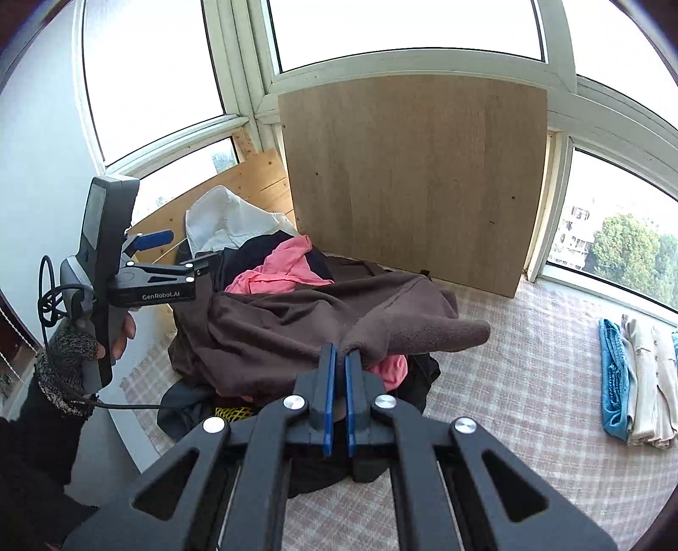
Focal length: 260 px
Tell me how far into the scene the point at (373, 486) sits, measured from the camera.
A. 261 mm
B. 121 mm
C. 56 mm

A

Give the depth of the point at (298, 448) relative to the camera.
A. 68 mm
B. 97 mm

A

I'm checking: the point at (223, 203) further than 1000 mm from the camera?
A. No
B. Yes

A

What is the distance between the camera and the point at (216, 221)?
A. 518 mm
B. 793 mm

A

